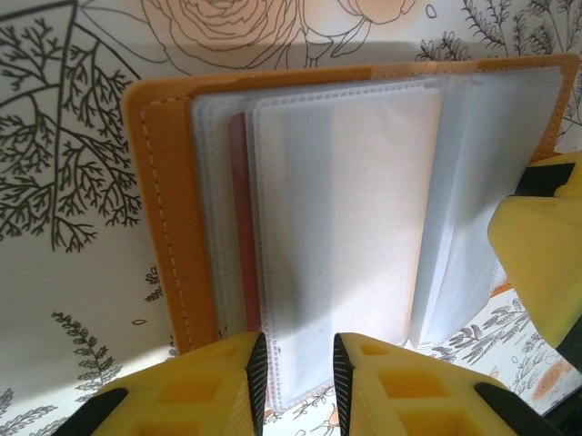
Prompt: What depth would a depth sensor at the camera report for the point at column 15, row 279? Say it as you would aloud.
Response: seven centimetres

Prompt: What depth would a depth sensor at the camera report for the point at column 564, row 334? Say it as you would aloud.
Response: nine centimetres

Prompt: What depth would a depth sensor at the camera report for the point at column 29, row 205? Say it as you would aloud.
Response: seven centimetres

